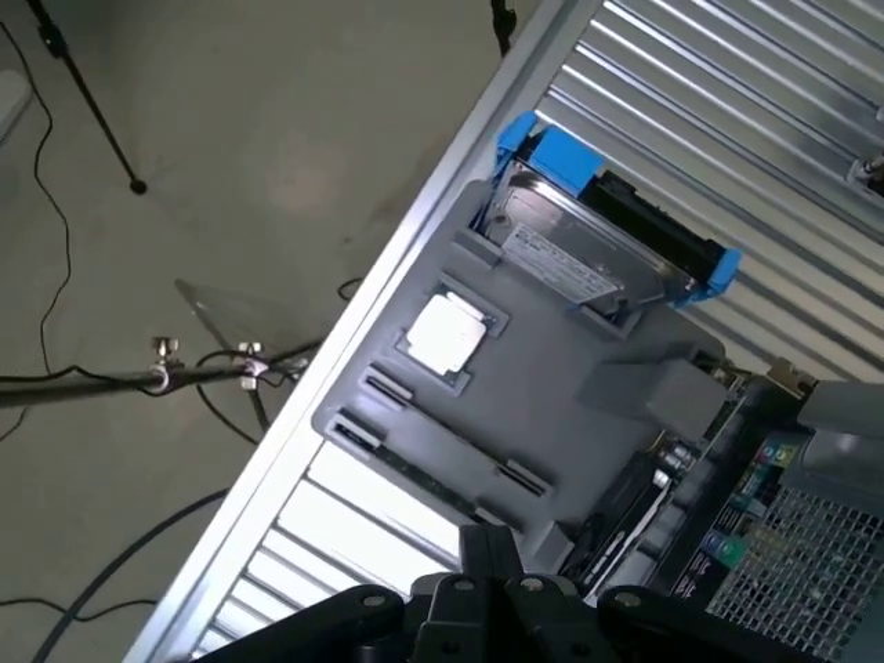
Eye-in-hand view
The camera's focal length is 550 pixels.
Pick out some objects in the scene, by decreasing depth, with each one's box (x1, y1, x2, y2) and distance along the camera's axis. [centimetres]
1. black cable: [32, 489, 229, 663], 43.0 cm
2. black tripod: [0, 363, 251, 409], 37.9 cm

